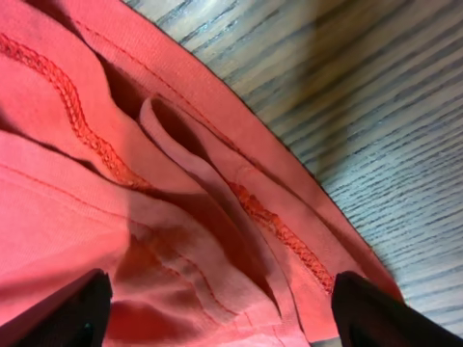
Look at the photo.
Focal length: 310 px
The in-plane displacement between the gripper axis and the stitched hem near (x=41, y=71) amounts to 57 mm to the left and 59 mm up.
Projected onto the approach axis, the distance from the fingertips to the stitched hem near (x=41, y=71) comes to 31 mm.
